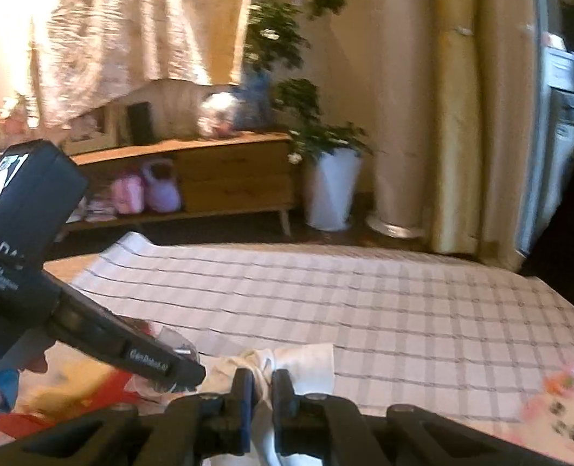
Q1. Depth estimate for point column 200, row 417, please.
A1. 8 cm or so.

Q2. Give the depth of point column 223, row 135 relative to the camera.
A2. 187 cm or so.

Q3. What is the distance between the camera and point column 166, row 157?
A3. 182 cm, roughly.

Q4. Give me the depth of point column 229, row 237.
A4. Roughly 195 cm.

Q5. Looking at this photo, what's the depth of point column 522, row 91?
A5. It's roughly 131 cm from the lens.

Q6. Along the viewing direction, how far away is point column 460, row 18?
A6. Maybe 133 cm.

